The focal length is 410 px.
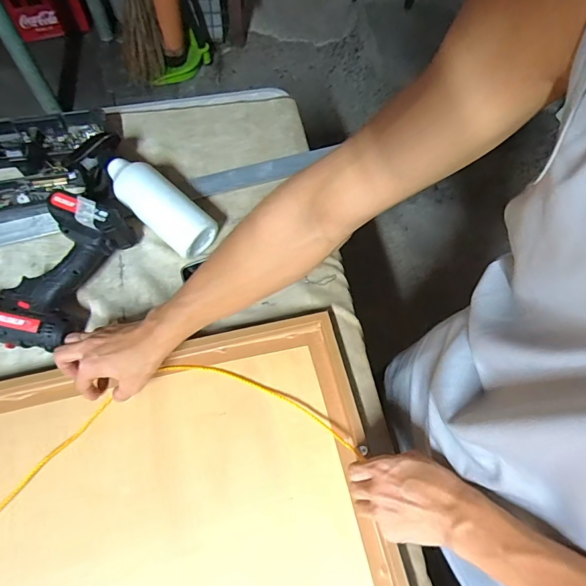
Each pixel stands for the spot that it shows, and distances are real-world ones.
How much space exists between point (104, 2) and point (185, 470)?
2.238 meters

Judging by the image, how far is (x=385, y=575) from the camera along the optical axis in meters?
0.445

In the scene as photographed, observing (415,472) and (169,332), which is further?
(169,332)

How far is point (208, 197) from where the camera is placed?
658mm

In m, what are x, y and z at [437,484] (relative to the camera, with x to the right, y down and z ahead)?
(0.132, 0.176, 0.377)

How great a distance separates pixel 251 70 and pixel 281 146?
1462mm

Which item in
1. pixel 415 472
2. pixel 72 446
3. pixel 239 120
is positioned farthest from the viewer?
pixel 239 120

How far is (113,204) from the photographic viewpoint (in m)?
0.634

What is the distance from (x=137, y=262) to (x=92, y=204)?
4.08 inches

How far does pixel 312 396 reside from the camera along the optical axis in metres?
0.519

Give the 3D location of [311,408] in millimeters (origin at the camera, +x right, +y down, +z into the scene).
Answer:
(24, 143, 512)

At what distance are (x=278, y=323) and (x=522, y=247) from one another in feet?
1.058

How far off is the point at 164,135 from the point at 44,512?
575mm

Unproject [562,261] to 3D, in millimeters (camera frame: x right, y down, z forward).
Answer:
(151, -18, 232)

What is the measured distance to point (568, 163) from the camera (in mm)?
198

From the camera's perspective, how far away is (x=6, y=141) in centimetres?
68.3

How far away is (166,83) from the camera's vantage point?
1.864 meters

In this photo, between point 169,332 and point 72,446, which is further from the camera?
point 72,446

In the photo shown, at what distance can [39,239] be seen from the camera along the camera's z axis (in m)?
0.618

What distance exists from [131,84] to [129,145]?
1413 millimetres

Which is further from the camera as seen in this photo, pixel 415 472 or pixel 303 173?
pixel 415 472

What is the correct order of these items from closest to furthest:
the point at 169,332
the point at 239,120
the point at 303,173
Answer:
the point at 303,173 → the point at 169,332 → the point at 239,120

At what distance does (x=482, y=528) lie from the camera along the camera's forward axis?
338 mm
